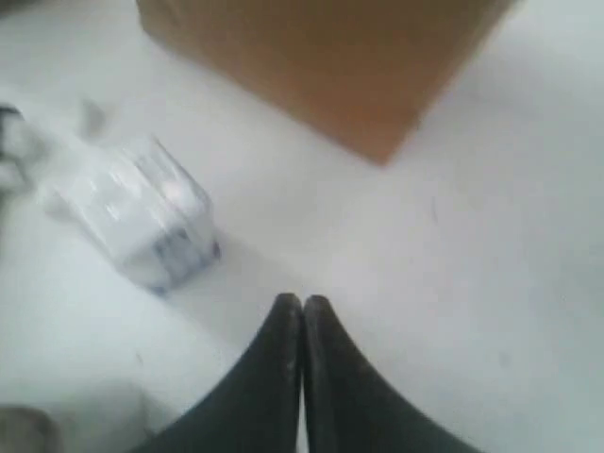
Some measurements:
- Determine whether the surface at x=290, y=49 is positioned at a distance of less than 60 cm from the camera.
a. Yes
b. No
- a
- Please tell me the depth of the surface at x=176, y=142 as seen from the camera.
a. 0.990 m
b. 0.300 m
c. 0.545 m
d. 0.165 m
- b
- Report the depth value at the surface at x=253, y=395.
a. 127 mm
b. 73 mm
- b
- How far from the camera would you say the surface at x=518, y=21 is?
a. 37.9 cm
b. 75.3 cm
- a
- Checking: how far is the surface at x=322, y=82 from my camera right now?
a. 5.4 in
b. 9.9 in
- b
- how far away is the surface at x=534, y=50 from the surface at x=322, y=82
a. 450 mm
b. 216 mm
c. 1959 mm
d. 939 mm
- b
